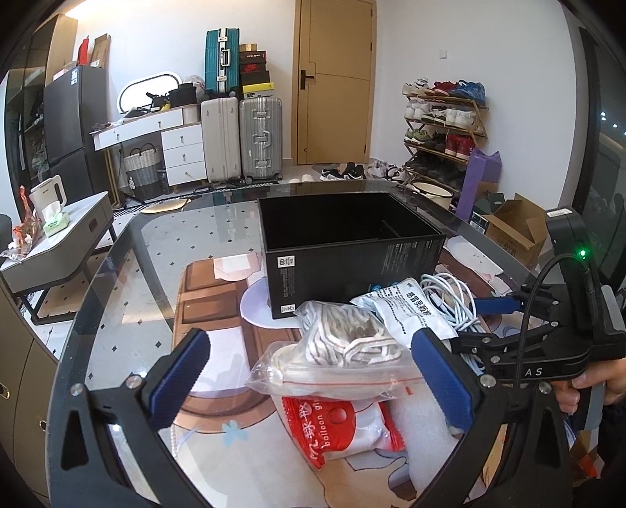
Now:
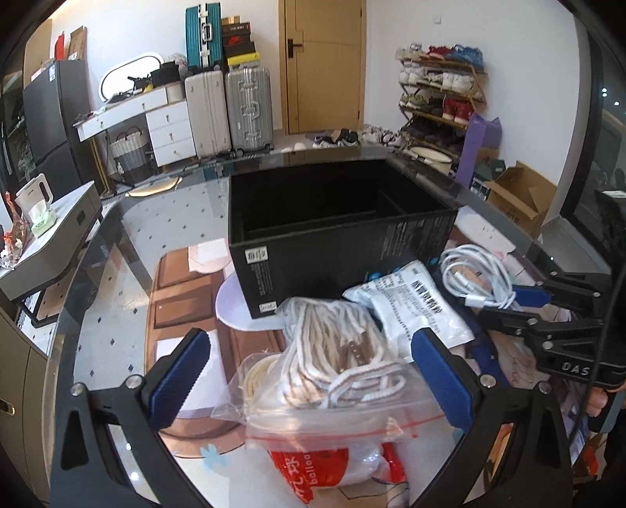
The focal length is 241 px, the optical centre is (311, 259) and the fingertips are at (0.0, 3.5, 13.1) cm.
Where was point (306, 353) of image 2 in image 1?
[326, 330]
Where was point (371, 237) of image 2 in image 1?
[374, 253]
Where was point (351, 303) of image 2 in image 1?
[357, 306]
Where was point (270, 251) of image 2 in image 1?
[297, 259]
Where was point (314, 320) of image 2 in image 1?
[329, 314]
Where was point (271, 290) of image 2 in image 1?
[293, 293]
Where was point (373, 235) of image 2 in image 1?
[376, 252]
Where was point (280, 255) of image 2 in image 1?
[303, 264]
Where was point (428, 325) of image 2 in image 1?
[422, 324]
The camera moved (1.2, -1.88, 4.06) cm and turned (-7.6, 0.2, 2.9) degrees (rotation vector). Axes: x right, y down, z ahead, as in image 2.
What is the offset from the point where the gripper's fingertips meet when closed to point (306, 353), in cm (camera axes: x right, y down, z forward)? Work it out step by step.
In image 1: (326, 330)
Lens distortion: small
With the camera's turn undone = (326, 330) rotated by (7.6, -0.2, -2.9) degrees = (327, 296)
Shift in y = 296 − 353 = -57 px
Pixels from centre = 296 − 259 = 37 px
Depth = (focal length × move down − pixels from centre × move ahead) / shift = (241 × (-1.88) − 37 × 4.06) / (-57) = (-453.08 − 150.22) / (-57) = -603.3 / (-57) = 10.6 cm
Right of the camera ≈ -0.3 cm
Down from the camera ≈ 4.3 cm
From the fingertips = (right, down, depth) − fingertips = (-0.3, 4.3, 10.6) − (0.0, 3.5, 13.1) = (-0.3, 0.8, -2.5) cm
Between the fingers? maybe
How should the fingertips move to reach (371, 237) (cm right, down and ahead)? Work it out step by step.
In image 1: (374, 253)
Lens distortion: small
With the camera's turn undone = (374, 253) rotated by (7.6, -0.2, -2.9) degrees = (373, 218)
Shift in y = 218 − 237 = -19 px
Pixels from centre = 218 − 259 = -41 px
Depth = (focal length × move down − pixels from centre × move ahead) / shift = (241 × (-1.88) − (-41) × 4.06) / (-19) = (-453.08 − (-166.46)) / (-19) = -286.62 / (-19) = 15.1 cm
Right of the camera = (x − centre x) × depth / focal length = (371 − 311) × 15.1 / 241 = 3.8 cm
Down from the camera = (y − centre y) × depth / focal length = (237 − 259) × 15.1 / 241 = -1.4 cm
From the fingertips = (right, down, depth) − fingertips = (3.8, -1.4, 15.1) − (0.0, 3.5, 13.1) = (3.8, -4.9, 2.0) cm
Between the fingers? no
